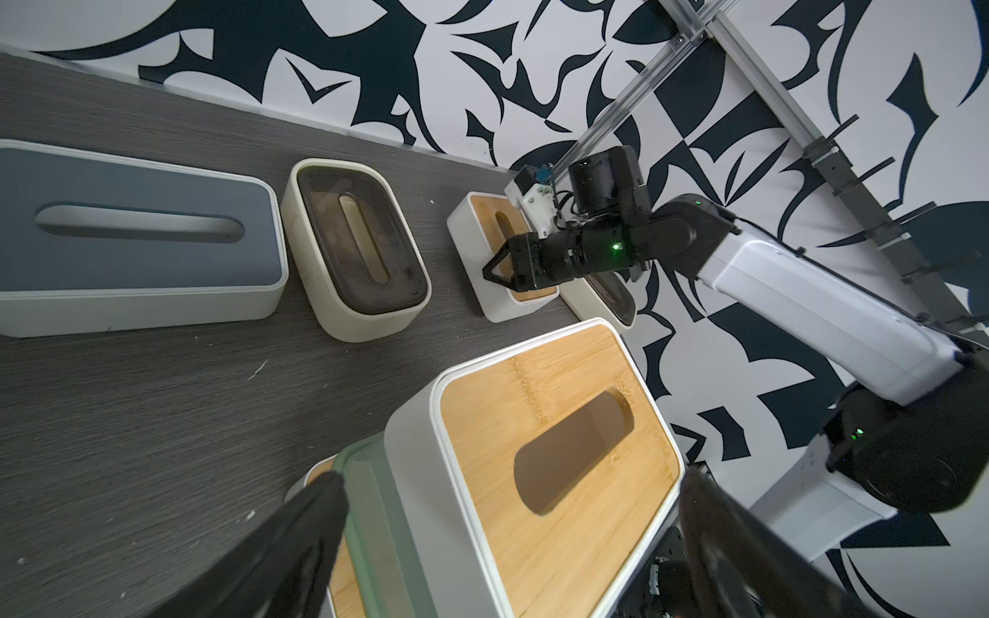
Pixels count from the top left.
To line up with the bamboo-lidded white box near (533, 456), the gripper must shift right.
The fingertips would draw even with the bamboo-lidded white box near (533, 456) after a forward move of 0.060 meters.
